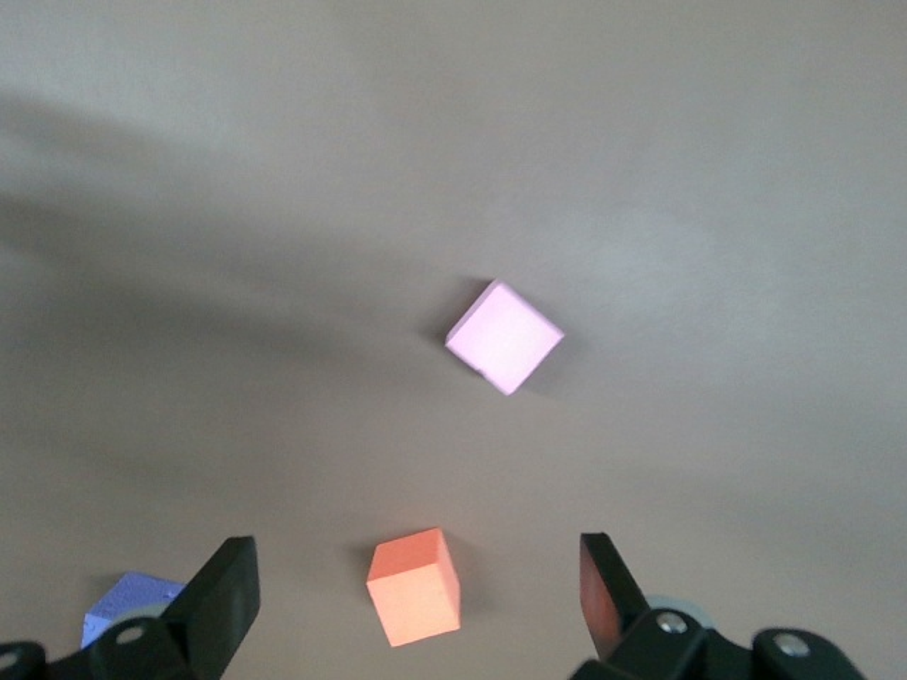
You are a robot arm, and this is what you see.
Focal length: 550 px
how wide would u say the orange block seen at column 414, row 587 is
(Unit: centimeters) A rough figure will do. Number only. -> 8
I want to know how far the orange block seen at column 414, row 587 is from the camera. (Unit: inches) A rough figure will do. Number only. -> 17
